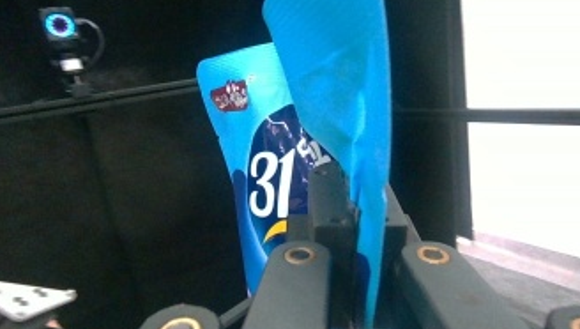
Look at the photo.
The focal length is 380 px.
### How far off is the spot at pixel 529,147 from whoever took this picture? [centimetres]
I'd say 159 centimetres.

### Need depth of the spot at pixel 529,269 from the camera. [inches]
The camera is 65 inches from the spot at pixel 529,269.

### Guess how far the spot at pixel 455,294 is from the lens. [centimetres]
Looks like 6 centimetres.

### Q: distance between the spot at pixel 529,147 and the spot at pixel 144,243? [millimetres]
1576 millimetres

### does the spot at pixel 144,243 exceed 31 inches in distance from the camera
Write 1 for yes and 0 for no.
1

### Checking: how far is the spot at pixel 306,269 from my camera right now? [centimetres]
7 centimetres, roughly.

